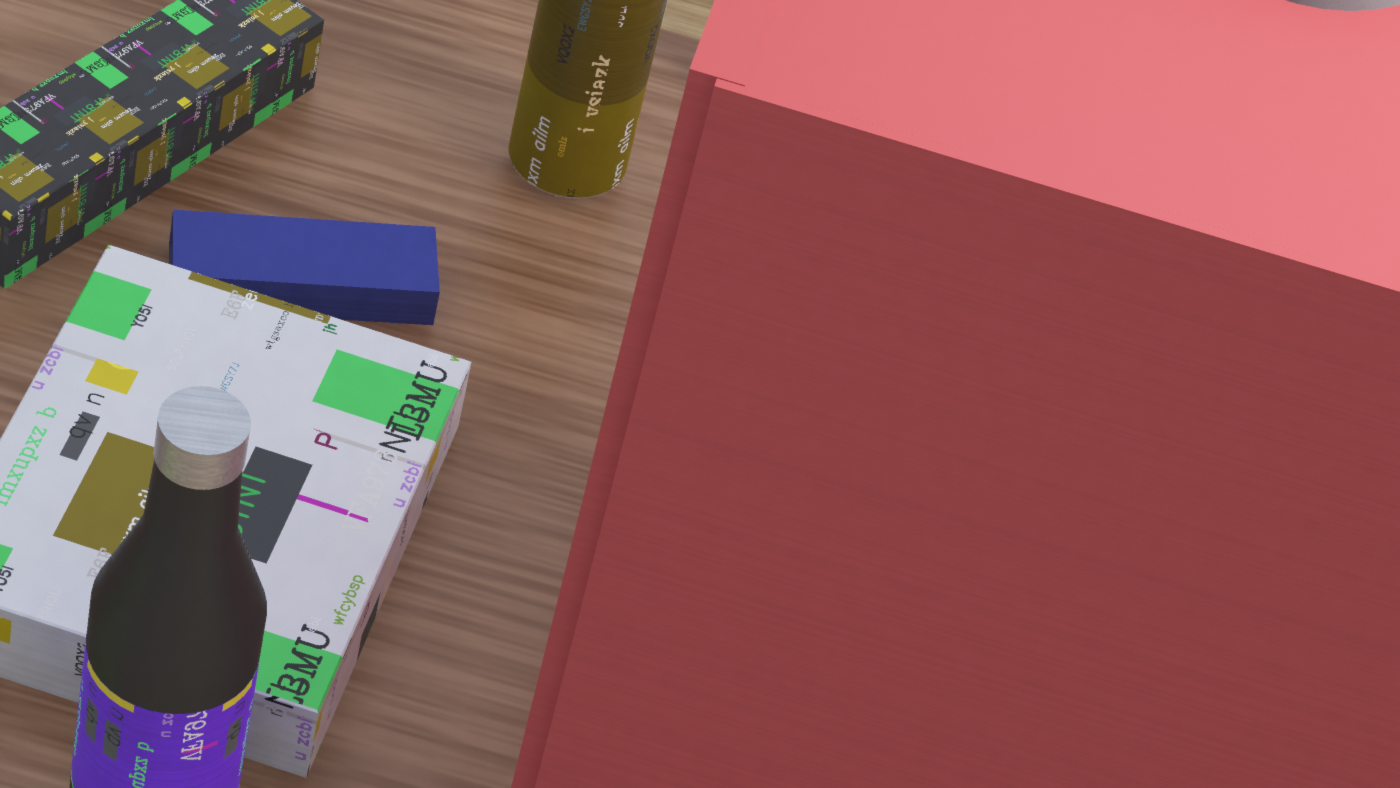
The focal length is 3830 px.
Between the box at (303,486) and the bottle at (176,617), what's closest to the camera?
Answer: the bottle
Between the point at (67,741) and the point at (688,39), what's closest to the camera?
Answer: the point at (67,741)
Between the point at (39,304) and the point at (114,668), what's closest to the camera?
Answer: the point at (114,668)
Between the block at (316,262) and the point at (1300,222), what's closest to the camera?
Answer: the point at (1300,222)
